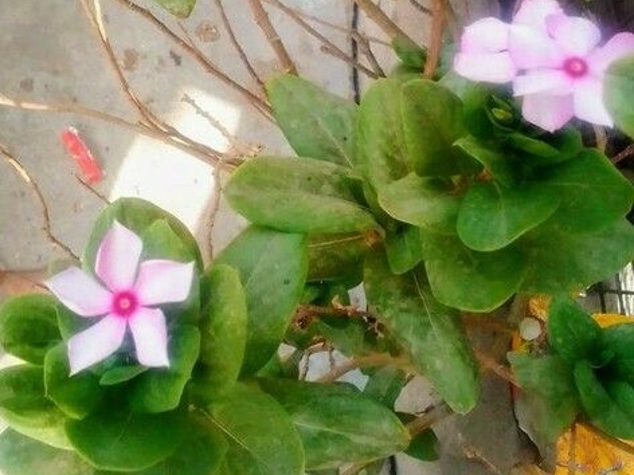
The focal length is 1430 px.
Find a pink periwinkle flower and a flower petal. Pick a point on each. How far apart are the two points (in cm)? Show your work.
Pink periwinkle flower: at (121, 301), depth ≈ 39.9 cm
Flower petal: at (79, 293), depth ≈ 39.6 cm
Offset across the image ≈ 1.2 cm
Depth offset = 39.9 - 39.6 = 0.3 cm
Total distance = √(offset across the image² + depth offset²) = √(1.2² + 0.3²) = 1.2 cm
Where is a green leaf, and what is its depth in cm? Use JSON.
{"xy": [423, 330], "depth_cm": 48.0}
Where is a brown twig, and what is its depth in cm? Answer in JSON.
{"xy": [71, 110], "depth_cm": 54.1}
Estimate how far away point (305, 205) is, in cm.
46.6
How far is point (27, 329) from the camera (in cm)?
43.8
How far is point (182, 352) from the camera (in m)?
0.42
